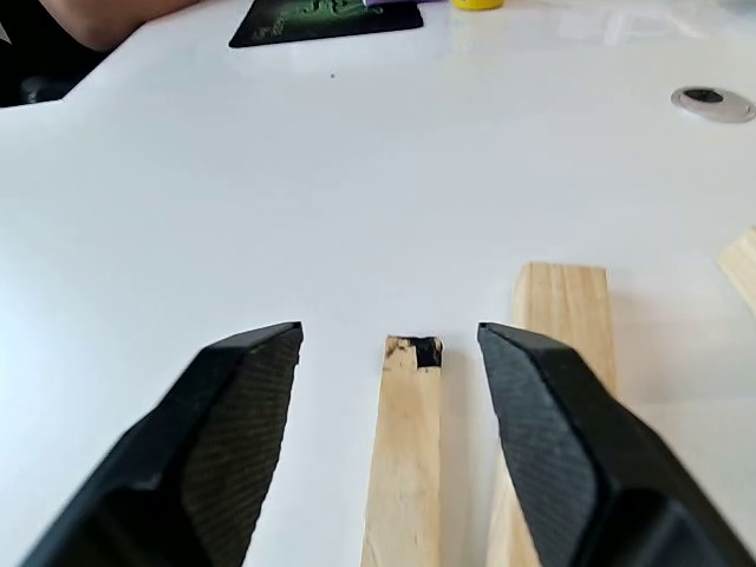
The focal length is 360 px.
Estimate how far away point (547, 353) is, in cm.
7.0
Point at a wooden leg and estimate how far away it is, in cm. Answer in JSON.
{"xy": [403, 519], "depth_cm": 11.8}
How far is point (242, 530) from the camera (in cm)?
6.8
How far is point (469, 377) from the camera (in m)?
0.16
